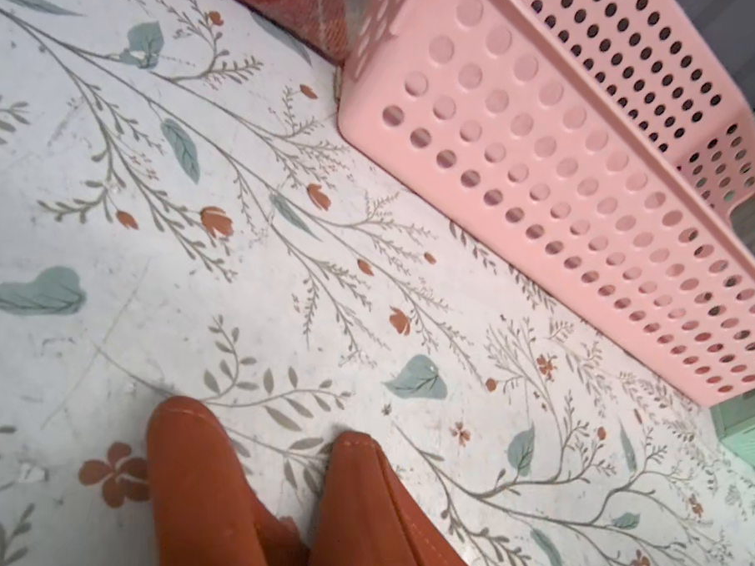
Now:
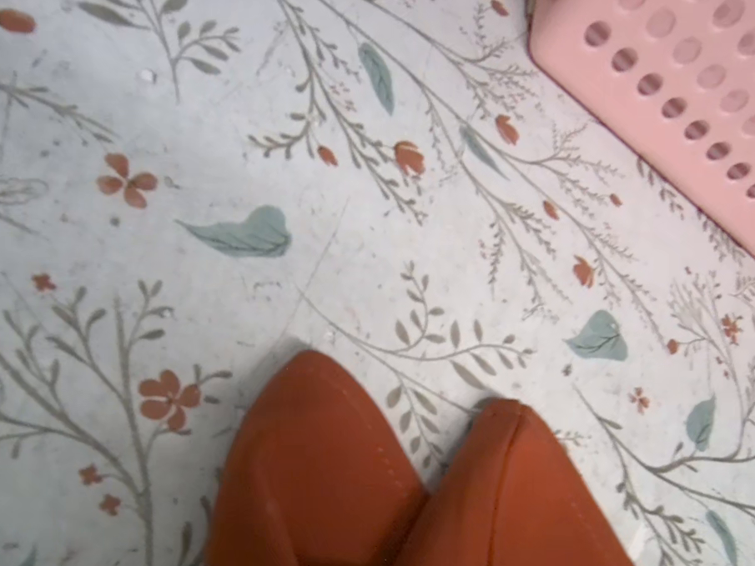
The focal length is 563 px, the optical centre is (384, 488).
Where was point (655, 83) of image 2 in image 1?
[453, 160]
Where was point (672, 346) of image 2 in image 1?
[491, 384]
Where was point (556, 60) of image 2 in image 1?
[363, 137]
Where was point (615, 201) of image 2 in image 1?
[429, 259]
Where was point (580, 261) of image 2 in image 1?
[396, 312]
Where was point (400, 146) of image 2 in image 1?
[206, 211]
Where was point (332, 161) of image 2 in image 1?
[132, 225]
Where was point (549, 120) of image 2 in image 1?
[361, 189]
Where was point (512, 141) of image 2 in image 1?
[324, 207]
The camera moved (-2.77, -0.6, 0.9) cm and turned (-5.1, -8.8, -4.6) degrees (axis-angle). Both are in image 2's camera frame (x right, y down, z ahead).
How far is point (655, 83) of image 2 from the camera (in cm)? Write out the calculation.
Same point in image 1: (453, 160)
Lens distortion: small, but non-square pixels can throw off triangulation
Depth by eye ≈ 22.0 cm
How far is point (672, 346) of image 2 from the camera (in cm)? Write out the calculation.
Same point in image 1: (491, 384)
Lens distortion: small, but non-square pixels can throw off triangulation
Depth by eye ≈ 23.1 cm
